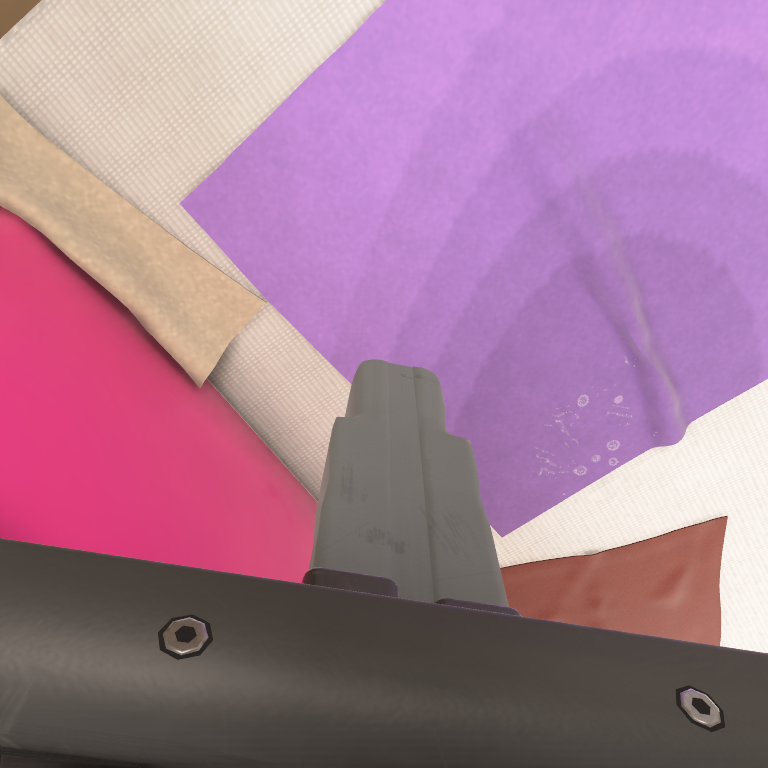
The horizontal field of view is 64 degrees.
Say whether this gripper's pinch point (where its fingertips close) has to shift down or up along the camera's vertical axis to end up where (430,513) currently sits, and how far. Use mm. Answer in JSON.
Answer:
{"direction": "down", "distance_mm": 17}

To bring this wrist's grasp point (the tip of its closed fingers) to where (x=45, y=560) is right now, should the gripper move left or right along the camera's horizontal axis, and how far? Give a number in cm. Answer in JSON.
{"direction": "left", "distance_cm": 3.5}

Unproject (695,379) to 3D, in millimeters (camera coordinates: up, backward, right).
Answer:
(3, -432, 219)

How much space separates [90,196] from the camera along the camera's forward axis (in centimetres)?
36.9

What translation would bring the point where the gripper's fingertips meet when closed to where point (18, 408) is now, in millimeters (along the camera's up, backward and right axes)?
(-7, -119, -163)

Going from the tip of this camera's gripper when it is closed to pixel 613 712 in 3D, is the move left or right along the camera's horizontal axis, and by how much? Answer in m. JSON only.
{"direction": "right", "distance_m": 0.020}

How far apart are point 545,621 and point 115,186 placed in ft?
1.25

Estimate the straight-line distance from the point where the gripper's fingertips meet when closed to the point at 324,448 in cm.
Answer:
31.4

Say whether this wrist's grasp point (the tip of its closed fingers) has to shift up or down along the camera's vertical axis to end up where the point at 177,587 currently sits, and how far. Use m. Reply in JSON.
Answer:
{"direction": "down", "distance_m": 0.016}

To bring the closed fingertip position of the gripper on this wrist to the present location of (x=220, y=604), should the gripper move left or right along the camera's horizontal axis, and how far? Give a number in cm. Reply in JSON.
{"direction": "left", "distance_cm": 1.8}

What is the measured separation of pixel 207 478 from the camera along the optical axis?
367mm

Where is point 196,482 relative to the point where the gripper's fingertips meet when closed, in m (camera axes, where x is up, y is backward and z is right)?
(-0.053, -0.203, -0.110)

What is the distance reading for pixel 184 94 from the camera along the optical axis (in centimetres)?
34.8

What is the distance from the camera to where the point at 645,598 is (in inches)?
20.89

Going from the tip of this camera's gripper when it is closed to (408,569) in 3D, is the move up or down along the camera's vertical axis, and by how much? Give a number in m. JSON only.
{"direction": "down", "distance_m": 0.023}

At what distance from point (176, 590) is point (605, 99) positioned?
14.60 inches

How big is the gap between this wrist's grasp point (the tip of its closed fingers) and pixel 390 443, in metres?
0.04

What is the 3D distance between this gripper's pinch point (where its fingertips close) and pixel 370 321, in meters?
0.26

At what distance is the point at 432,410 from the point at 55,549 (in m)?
0.08

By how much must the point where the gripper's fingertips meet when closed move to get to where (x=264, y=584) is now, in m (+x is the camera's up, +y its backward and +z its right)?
(-0.017, 0.089, -0.014)
